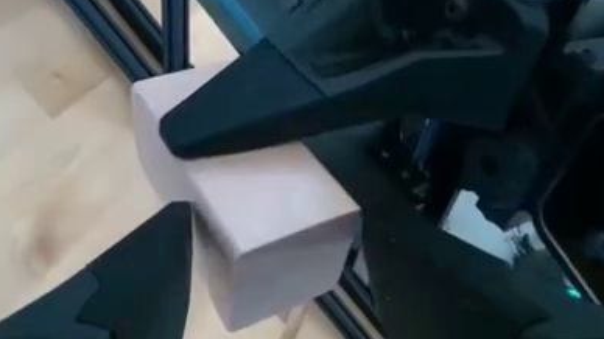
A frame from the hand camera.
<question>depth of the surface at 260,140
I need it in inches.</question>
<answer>4.6 in</answer>
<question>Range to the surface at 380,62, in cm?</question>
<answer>13.4 cm</answer>
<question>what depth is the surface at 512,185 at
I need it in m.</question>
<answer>0.160 m</answer>
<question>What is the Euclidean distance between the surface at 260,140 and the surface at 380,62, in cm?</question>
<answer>4.1 cm</answer>
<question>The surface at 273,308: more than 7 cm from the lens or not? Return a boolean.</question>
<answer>true</answer>
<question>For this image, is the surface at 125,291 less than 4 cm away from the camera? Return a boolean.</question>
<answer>false</answer>
